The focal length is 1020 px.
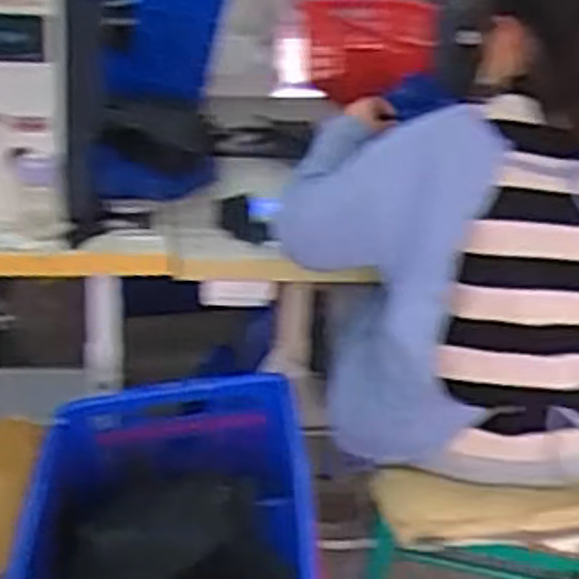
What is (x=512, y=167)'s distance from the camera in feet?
4.67

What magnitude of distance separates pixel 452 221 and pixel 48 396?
112.3cm

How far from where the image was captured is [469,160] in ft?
4.65

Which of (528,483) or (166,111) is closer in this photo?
(528,483)

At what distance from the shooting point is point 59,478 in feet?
5.83

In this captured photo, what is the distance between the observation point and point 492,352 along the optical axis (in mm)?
1497

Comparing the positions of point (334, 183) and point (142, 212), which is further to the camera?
point (142, 212)

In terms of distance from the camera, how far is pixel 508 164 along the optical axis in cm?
141.9

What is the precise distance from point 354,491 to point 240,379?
32.45 inches

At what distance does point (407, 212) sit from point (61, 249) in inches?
24.05

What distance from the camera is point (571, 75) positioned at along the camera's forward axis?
4.763 ft

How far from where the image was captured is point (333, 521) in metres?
2.40

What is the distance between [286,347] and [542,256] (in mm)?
689

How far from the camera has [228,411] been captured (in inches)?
68.92

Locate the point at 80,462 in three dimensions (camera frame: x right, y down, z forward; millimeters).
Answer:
(-369, 306, 1790)

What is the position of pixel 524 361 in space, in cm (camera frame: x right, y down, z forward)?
(34.3, 10.5, 149.6)

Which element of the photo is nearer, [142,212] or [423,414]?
[423,414]

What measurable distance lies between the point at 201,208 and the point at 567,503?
0.83 m

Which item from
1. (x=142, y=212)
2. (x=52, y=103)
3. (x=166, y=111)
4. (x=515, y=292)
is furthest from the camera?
(x=166, y=111)

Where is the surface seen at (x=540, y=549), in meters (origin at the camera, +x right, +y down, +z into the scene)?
(0.388, 0.402, 1.586)

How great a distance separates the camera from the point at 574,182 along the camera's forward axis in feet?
4.71

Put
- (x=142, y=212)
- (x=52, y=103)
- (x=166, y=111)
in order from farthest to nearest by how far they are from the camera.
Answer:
(x=166, y=111)
(x=142, y=212)
(x=52, y=103)

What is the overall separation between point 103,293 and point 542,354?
33.97 inches
